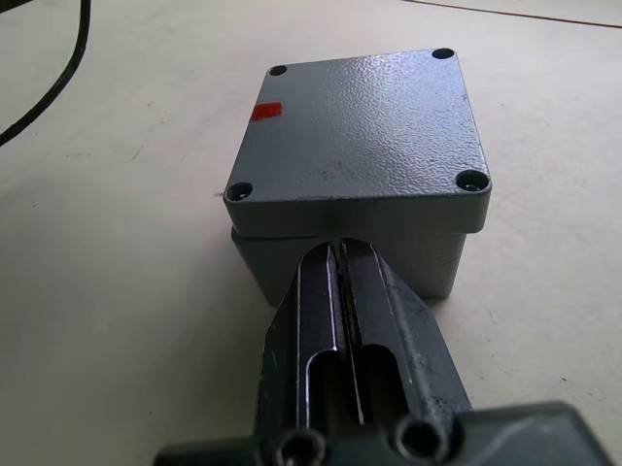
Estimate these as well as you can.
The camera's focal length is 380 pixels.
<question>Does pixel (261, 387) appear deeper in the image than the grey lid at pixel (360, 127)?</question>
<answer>no</answer>
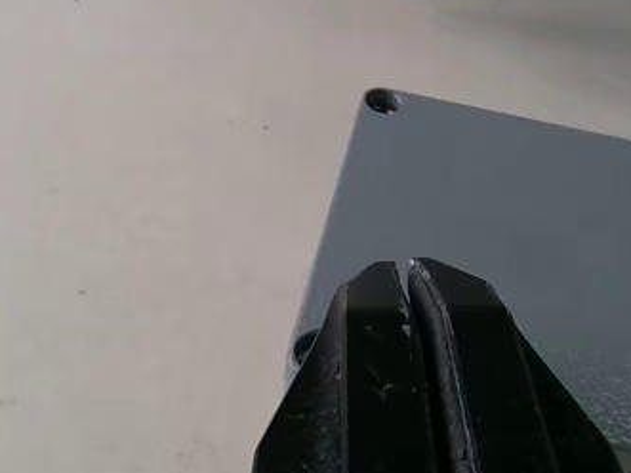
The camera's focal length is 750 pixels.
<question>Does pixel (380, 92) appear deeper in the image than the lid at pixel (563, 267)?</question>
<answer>yes</answer>
